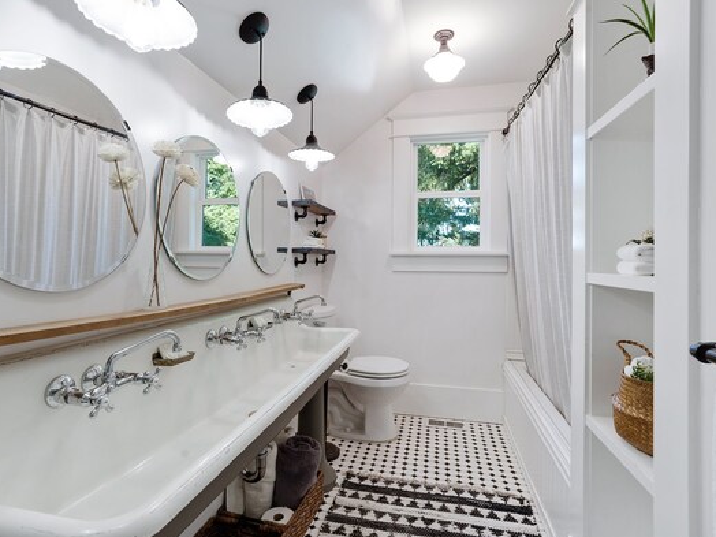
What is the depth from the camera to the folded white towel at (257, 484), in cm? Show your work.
Edges: (265, 446), (259, 518)
Physical span across the line of sight ~ 33.0 cm
Apparent span = sqrt((265 - 259)**2 + (518 - 446)**2) = 72 px
Focal length ~ 370 px
Distance from the camera = focal length * physical span / apparent span = 370 * 33.0 / 72 = 169.6 cm
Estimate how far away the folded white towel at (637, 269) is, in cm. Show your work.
Edges: (616, 267), (653, 268)
Physical span across the line of sight ~ 10.0 cm
Apparent span = sqrt((653 - 616)**2 + (268 - 267)**2) = 37 px
Distance from the camera = focal length * physical span / apparent span = 370 * 10.0 / 37 = 100.0 cm
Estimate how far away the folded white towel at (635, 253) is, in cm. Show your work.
Edges: (616, 251), (653, 251)
Physical span across the line of sight ~ 10.0 cm
Apparent span = 653 - 616 = 37 px
Distance from the camera = focal length * physical span / apparent span = 370 * 10.0 / 37 = 100.0 cm
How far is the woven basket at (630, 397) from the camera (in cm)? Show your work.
Edges: (633, 340), (633, 447)
Physical span across the line of sight ~ 29.3 cm
Apparent span = 447 - 340 = 107 px
Distance from the camera = focal length * physical span / apparent span = 370 * 29.3 / 107 = 101.3 cm
